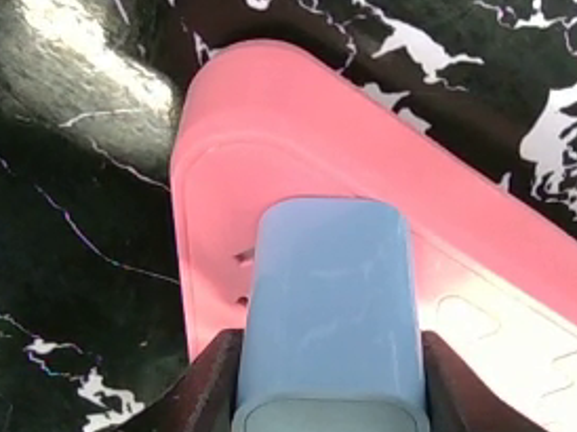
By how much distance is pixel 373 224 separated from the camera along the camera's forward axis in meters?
0.14

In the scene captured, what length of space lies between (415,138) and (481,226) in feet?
0.07

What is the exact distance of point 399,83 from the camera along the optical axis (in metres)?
0.17

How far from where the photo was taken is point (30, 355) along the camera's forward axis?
204mm

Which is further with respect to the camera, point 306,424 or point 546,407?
point 546,407

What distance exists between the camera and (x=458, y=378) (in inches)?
4.57

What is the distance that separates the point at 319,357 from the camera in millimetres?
114

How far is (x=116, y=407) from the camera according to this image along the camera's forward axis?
221 millimetres

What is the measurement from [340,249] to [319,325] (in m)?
0.02

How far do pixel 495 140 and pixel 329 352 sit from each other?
3.33 inches

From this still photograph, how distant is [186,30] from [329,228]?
49mm

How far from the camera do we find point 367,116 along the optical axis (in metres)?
0.15

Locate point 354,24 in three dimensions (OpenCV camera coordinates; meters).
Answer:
(0.013, -0.036, 0.158)

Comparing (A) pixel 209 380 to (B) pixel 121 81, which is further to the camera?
(B) pixel 121 81

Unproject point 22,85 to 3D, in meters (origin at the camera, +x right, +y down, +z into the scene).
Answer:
(-0.050, -0.024, 0.158)

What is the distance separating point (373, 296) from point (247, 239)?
1.23 inches

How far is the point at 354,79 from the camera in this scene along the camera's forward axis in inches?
6.53

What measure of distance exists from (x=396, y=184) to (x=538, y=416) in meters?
0.07

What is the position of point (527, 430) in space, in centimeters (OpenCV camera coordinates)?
(2.8, 2.5, 9.4)

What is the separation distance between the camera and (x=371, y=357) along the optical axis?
0.374 ft

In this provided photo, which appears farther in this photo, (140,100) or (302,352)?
(140,100)
